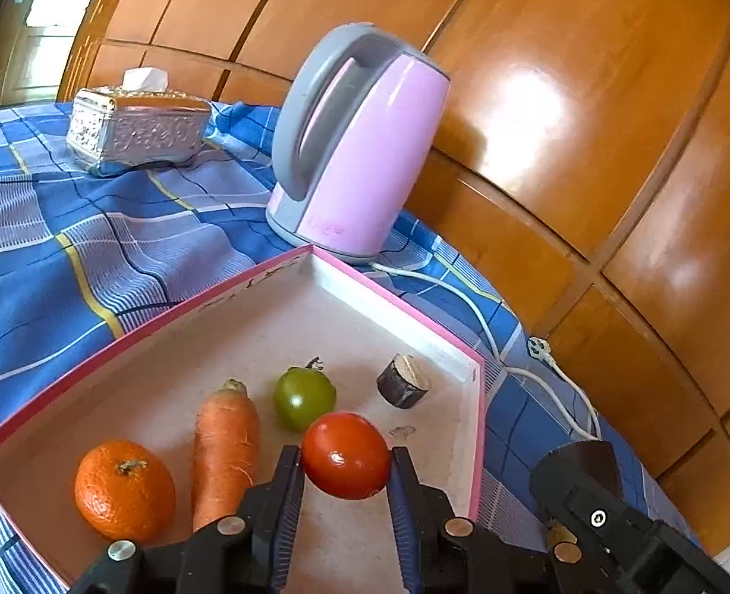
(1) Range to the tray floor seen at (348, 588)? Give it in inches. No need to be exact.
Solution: I'd estimate 5 in.
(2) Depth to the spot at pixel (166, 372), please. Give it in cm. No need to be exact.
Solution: Roughly 17 cm.
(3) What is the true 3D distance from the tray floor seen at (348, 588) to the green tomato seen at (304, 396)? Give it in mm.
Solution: 97 mm or so.
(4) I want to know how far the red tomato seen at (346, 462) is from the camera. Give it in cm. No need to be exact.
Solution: Depth: 10 cm.
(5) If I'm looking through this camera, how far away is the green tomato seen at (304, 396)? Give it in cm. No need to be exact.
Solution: Roughly 18 cm from the viewpoint.
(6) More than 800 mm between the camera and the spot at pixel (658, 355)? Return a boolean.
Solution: False
